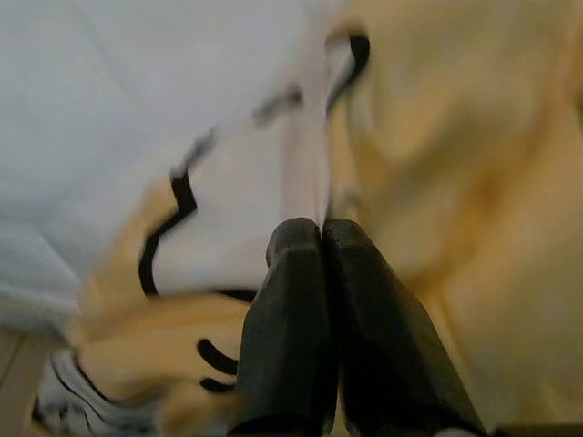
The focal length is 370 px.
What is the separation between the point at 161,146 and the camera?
0.642ft

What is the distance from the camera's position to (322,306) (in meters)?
0.06

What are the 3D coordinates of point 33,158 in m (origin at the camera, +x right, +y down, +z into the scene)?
(-0.139, -0.031, 0.200)

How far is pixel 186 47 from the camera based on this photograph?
0.22 meters

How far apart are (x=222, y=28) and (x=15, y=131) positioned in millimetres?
129

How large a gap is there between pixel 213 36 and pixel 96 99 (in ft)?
0.25

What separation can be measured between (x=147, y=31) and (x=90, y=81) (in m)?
0.04

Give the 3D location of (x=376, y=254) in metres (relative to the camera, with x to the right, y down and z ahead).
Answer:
(0.018, 0.008, 0.076)

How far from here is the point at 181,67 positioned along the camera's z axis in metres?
0.21

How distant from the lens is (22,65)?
0.21 metres

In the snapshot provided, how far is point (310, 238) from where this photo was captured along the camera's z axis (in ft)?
0.27

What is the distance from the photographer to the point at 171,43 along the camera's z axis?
0.713 feet

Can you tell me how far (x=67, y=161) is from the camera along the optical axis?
198mm

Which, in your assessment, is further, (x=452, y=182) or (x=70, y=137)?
(x=70, y=137)

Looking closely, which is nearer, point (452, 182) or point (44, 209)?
point (452, 182)

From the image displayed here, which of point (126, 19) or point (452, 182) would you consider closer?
point (452, 182)

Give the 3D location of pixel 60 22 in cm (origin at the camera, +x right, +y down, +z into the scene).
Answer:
(-13.9, -11.7, 22.4)

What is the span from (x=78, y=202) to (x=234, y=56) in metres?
0.12

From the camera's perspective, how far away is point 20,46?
0.22m

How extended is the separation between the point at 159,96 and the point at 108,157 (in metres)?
0.04

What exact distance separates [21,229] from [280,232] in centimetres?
18.4
